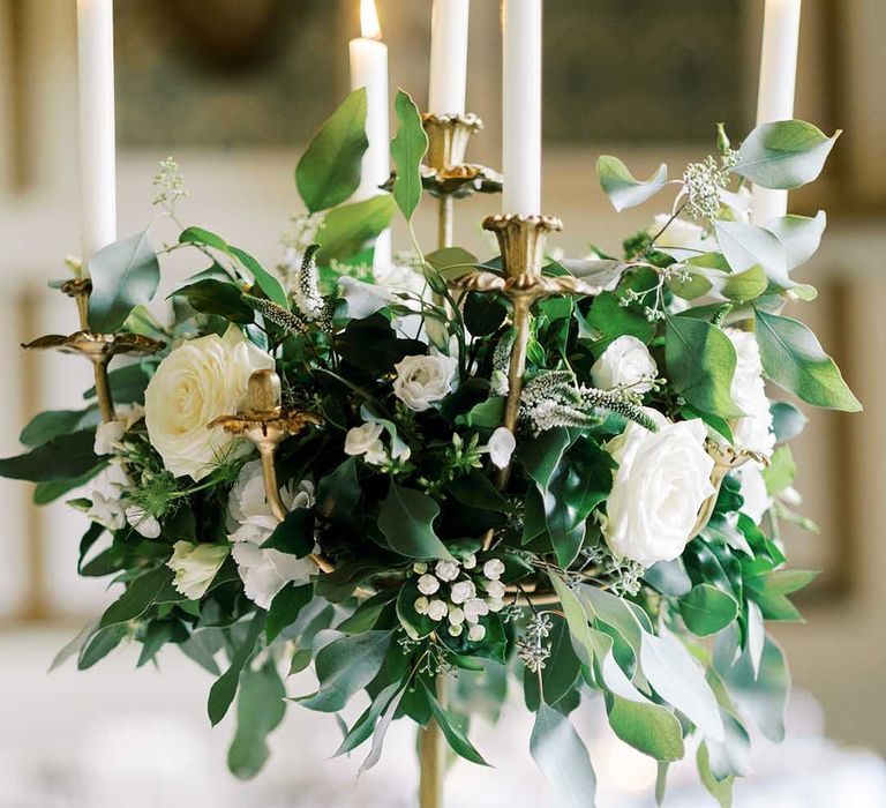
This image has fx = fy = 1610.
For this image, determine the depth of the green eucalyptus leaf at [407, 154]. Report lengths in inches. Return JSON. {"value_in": 38.1}
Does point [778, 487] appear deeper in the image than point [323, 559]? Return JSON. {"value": true}
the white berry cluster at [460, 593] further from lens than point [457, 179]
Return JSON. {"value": false}
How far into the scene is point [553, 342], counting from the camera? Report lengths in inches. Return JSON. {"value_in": 38.4}
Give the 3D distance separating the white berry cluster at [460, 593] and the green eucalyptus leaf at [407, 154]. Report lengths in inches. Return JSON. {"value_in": 10.4}
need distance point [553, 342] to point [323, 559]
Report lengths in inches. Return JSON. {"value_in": 7.5}
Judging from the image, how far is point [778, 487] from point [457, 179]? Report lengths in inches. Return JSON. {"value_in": 12.9}
